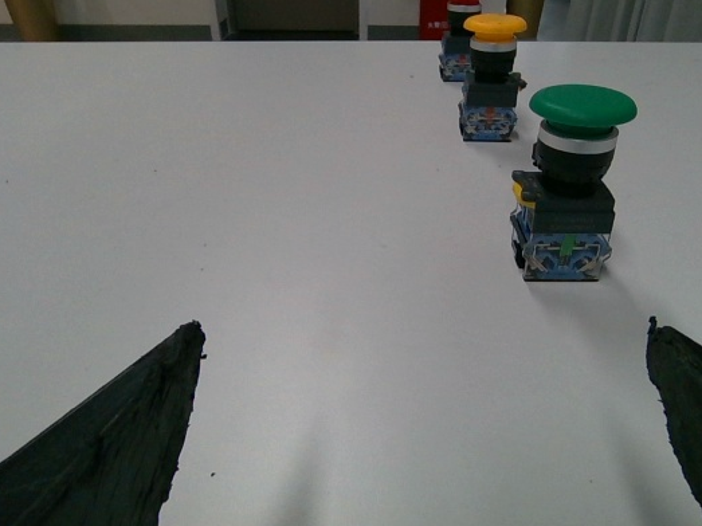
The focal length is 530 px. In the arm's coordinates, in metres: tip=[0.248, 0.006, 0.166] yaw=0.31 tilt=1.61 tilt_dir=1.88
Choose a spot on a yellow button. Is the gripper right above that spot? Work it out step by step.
Yellow button: at (493, 78)
Where the gripper would land: below the image
Gap right in the image ≈ 0.068 m
Gap up in the image ≈ 0.265 m
Image right, in the arm's axes = (cos(yaw), sin(yaw)) = (cos(0.31), sin(0.31)) = (0.952, 0.305)
Image up, in the arm's axes = (-sin(yaw), cos(yaw)) = (-0.305, 0.952)
Move = gap right · image right + gap up · image up = 0.068 · (0.952, 0.305) + 0.265 · (-0.305, 0.952) = (-0.016, 0.273) m
New position = tip + move = (0.248, 0.006) + (-0.016, 0.273) = (0.232, 0.279) m
Length of the move = √((-0.016)² + 0.273²) = 0.273 m
Lined up (within 0.02 m)? 0.273 ≥ 0.02, so no
